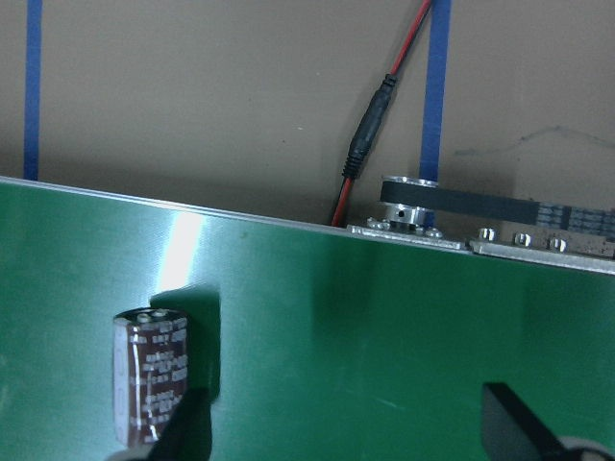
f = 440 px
Operator: How far does the capacitor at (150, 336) sit from the gripper fingertips?
Robot: It measures 3.3in.
